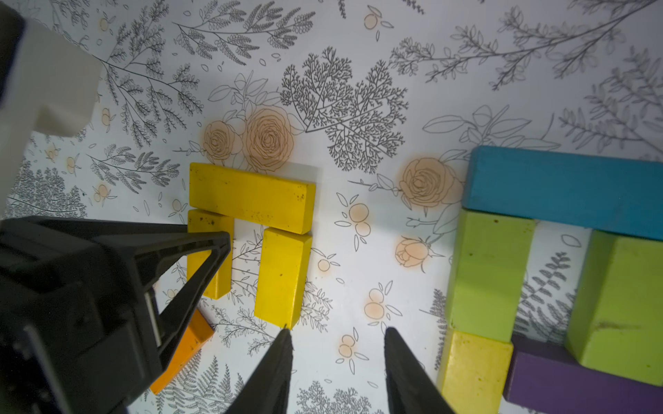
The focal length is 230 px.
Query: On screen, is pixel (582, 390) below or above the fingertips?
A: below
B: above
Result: A
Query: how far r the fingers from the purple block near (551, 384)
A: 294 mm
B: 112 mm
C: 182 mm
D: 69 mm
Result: B
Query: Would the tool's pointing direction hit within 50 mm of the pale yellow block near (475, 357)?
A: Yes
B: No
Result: B
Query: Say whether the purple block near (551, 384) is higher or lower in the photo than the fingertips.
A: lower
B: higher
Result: A
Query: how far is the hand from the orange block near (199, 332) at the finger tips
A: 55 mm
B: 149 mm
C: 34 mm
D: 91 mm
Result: B
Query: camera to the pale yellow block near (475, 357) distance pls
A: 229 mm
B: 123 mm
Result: B
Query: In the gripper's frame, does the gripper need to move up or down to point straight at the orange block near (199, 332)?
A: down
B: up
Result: A
